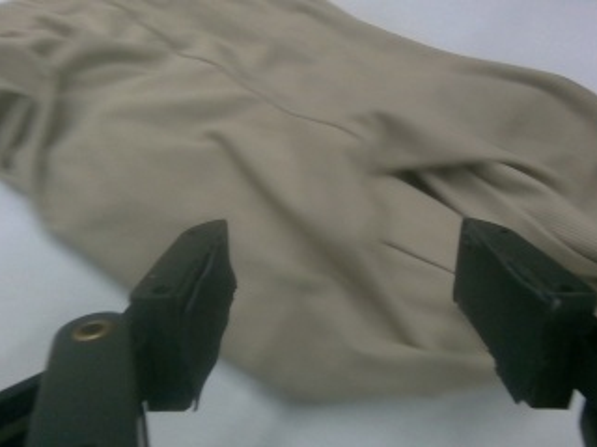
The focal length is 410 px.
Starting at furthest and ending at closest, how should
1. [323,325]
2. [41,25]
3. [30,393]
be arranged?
[41,25] > [323,325] > [30,393]

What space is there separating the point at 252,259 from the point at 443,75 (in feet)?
0.62

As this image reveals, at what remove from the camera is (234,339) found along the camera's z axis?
0.16m

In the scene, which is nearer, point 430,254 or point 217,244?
point 217,244

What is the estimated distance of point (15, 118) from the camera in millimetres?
197

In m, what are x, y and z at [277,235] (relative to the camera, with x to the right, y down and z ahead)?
(-0.010, 0.005, 0.183)

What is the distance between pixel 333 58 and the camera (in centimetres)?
27.9

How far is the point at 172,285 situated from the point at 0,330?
0.428ft

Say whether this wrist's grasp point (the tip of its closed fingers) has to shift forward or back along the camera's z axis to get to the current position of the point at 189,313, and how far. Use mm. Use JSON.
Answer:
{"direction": "back", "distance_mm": 44}

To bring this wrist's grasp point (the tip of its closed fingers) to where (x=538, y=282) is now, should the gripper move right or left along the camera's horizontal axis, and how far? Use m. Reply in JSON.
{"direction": "right", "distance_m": 0.030}

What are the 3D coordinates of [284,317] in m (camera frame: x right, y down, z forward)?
(-0.006, 0.038, 0.163)

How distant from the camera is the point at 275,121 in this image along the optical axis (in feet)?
0.72

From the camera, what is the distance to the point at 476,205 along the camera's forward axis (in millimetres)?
200

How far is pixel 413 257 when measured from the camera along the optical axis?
0.18 m

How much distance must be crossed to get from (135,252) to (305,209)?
0.251ft

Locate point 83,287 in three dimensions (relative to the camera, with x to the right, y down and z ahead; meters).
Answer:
(-0.090, 0.027, 0.170)

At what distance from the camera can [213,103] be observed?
22.5 cm

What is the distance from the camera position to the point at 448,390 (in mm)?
162

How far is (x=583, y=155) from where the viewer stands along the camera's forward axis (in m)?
0.23

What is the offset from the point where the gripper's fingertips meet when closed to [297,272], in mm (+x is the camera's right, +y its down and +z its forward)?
(-12, 14, 60)

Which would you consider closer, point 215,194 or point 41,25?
point 215,194

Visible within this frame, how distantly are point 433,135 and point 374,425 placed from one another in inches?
5.85

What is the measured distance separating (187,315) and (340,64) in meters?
0.24

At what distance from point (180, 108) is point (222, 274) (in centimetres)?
16.2

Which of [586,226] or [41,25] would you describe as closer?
[586,226]

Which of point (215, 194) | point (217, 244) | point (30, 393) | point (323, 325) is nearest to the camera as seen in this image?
point (30, 393)

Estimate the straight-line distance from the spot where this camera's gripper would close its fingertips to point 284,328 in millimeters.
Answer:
61
